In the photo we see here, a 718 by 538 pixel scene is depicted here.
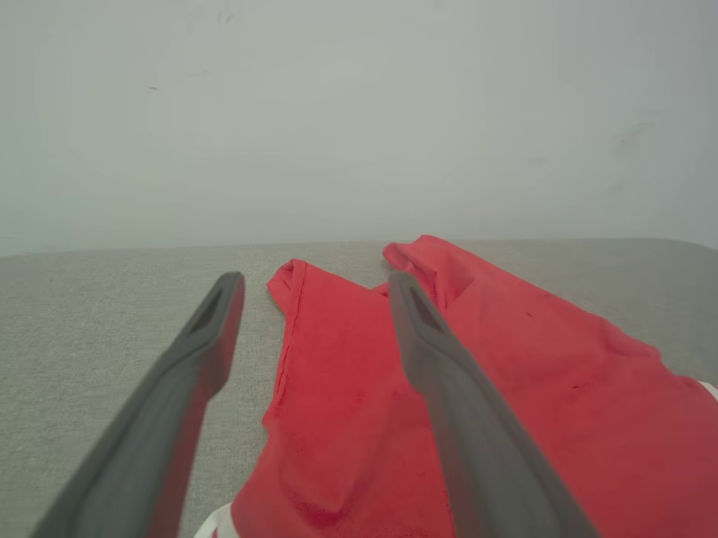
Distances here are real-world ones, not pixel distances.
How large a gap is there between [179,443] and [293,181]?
57.2 centimetres

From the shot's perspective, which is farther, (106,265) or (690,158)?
(690,158)

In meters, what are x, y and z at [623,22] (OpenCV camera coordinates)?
(0.437, -0.407, 0.594)

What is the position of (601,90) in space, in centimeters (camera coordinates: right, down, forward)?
(42.6, -31.6, 64.6)

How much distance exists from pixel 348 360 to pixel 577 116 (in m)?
0.658

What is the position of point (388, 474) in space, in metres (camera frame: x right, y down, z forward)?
(0.014, 0.098, 0.176)

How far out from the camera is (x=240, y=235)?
625 millimetres

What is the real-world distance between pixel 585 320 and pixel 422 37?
1.497 feet

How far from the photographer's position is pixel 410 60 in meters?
0.549

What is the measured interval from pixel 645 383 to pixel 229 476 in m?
0.279

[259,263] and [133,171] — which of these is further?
[133,171]

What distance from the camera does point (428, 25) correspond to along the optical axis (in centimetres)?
53.0

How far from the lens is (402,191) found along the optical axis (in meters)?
0.657

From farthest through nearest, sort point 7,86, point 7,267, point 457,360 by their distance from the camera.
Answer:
point 7,86 > point 7,267 > point 457,360

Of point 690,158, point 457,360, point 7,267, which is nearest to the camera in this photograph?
point 457,360

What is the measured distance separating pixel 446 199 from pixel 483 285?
0.432 meters

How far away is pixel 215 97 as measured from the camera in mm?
510

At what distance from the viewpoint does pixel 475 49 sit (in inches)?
22.16

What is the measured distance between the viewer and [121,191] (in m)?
0.542

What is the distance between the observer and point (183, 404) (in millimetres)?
66

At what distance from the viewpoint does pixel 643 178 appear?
2.512 ft

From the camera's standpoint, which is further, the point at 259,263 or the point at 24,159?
the point at 24,159

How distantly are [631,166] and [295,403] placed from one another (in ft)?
2.723
